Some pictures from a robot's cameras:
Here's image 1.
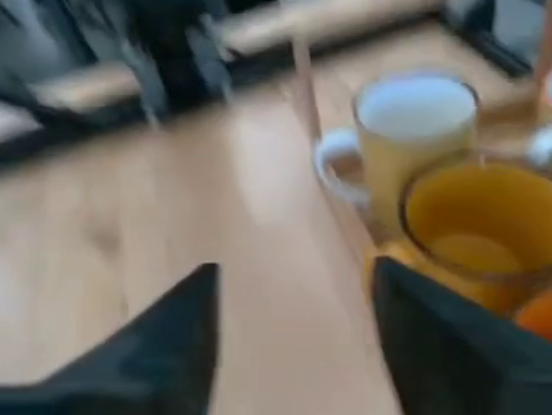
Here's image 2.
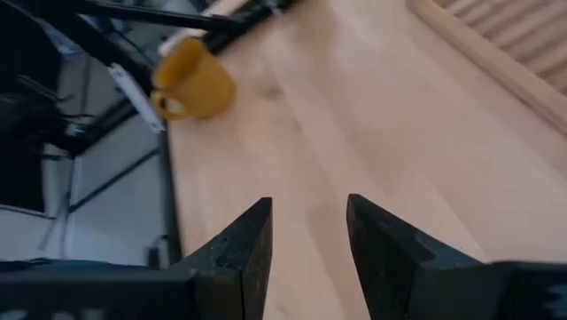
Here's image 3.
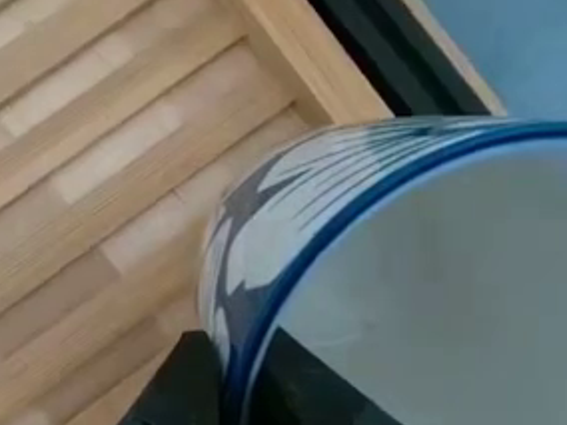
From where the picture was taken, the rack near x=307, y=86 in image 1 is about 470 millimetres away.
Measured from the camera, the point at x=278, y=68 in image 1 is 660 millimetres away.
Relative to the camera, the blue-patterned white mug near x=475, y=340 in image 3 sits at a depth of 151 millimetres.
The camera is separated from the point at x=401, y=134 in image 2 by 339 millimetres.
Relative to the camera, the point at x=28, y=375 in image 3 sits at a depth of 184 millimetres.
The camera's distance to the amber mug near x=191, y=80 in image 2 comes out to 445 millimetres.
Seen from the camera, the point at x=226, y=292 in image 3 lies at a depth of 112 millimetres.
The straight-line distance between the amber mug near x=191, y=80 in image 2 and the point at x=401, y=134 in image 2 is 314 millimetres.
